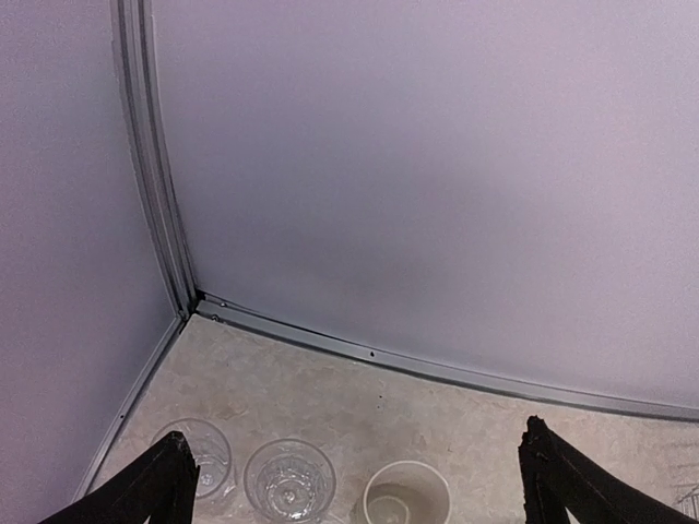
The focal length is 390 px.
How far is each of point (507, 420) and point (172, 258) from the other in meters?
0.50

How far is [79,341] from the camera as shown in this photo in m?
0.35

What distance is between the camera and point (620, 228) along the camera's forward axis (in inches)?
13.00

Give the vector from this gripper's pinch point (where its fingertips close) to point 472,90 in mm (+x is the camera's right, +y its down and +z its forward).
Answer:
(101, -196, 197)

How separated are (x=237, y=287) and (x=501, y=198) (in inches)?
14.77

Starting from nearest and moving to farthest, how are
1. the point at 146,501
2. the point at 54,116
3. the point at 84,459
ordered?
the point at 146,501, the point at 54,116, the point at 84,459

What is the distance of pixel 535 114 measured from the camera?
28.8 cm

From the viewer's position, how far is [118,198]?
1.249ft

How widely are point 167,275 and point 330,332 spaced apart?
0.25 m

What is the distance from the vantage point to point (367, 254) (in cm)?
43.8

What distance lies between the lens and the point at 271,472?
386mm

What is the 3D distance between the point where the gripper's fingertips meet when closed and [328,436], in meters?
0.37

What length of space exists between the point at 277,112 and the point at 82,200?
0.22m

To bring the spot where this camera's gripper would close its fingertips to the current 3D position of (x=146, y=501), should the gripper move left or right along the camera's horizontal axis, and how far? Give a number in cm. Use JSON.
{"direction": "left", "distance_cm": 4.8}

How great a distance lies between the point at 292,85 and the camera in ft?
1.07

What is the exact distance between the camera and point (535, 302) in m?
0.42

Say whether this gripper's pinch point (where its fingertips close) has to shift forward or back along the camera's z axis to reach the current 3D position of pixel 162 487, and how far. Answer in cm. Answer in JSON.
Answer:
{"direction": "back", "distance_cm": 1.9}

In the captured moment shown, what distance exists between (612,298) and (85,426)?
2.168 ft

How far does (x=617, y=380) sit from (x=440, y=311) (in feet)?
1.07

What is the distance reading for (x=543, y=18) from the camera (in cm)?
23.4

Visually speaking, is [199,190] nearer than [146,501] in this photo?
No

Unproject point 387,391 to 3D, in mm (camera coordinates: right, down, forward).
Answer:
(47, 167, 481)

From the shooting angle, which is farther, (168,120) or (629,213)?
(168,120)

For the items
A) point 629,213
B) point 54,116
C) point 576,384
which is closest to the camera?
point 54,116

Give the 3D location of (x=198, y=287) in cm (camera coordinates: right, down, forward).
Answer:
(-23.7, 3.9, 57.0)

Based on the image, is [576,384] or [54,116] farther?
[576,384]

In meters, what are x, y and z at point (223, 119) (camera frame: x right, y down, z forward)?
(-0.131, -0.148, 0.365)
